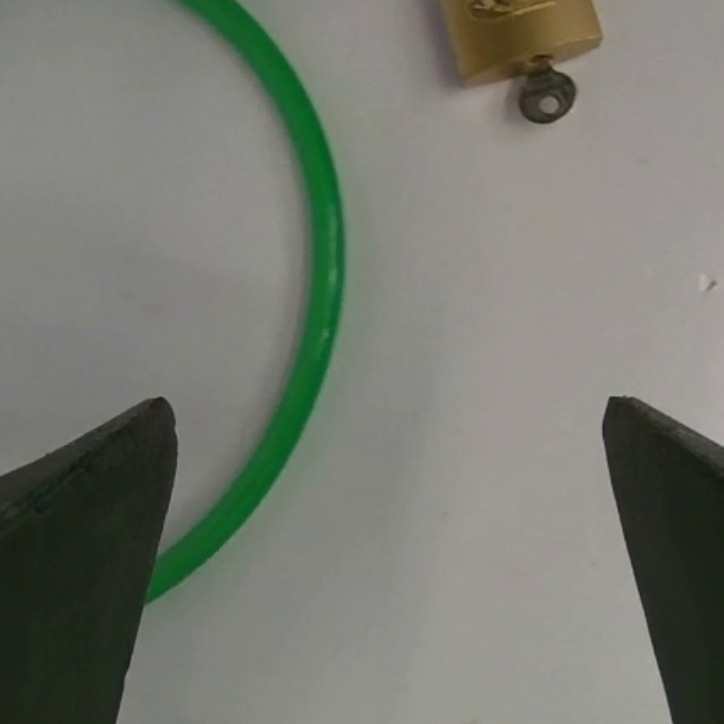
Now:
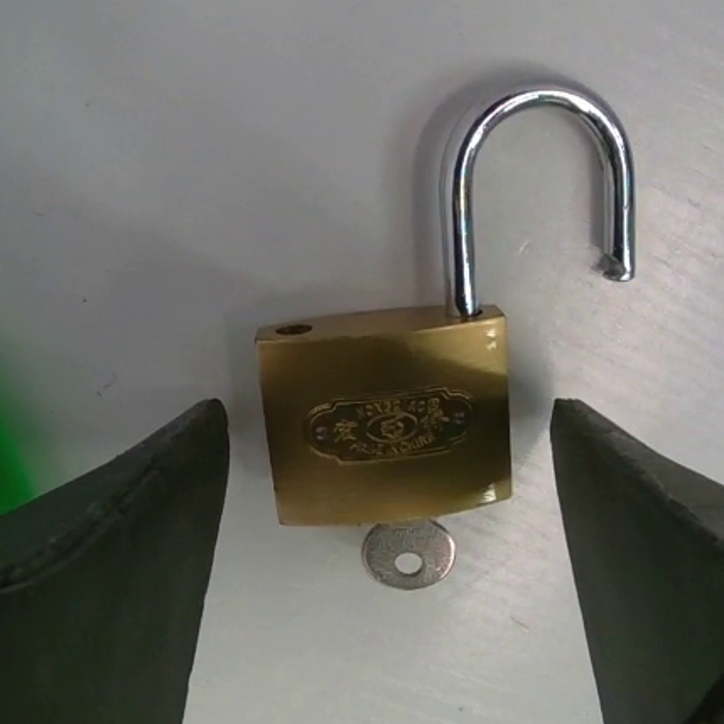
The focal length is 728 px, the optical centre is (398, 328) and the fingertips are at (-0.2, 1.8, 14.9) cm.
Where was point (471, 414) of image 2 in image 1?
out of view
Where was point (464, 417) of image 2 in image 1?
out of view
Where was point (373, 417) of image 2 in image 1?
out of view
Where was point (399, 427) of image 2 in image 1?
out of view
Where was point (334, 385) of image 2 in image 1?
out of view
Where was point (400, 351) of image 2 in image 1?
out of view
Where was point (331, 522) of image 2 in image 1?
[494, 69]
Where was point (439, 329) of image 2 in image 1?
out of view
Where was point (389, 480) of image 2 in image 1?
[521, 22]
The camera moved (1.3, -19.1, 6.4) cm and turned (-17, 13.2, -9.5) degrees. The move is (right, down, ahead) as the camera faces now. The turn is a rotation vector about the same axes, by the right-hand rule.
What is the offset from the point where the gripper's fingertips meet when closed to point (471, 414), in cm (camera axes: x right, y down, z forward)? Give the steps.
Match in image 1: out of view, so can't triangulate
Depth by eye ≈ 13.9 cm
Right of the camera = (x - centre x) × depth / focal length = (471 - 398) × 13.9 / 728 = 1.4 cm
Down from the camera = (y - centre y) × depth / focal length = (414 - 328) × 13.9 / 728 = 1.6 cm
From the fingertips = (right, down, depth) - fingertips = (1.4, 1.6, 13.9) - (-0.2, 1.8, 14.9) = (1.6, -0.2, -1.0) cm
Is that point where the fingertips would close? yes
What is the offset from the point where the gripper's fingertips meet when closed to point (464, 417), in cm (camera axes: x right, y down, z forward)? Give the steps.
Match in image 1: out of view, so can't triangulate
Depth by eye ≈ 13.9 cm
Right of the camera = (x - centre x) × depth / focal length = (464 - 398) × 13.9 / 728 = 1.3 cm
Down from the camera = (y - centre y) × depth / focal length = (417 - 328) × 13.9 / 728 = 1.7 cm
From the fingertips = (right, down, depth) - fingertips = (1.3, 1.7, 13.9) - (-0.2, 1.8, 14.9) = (1.5, -0.1, -1.0) cm
Is that point where the fingertips would close? yes
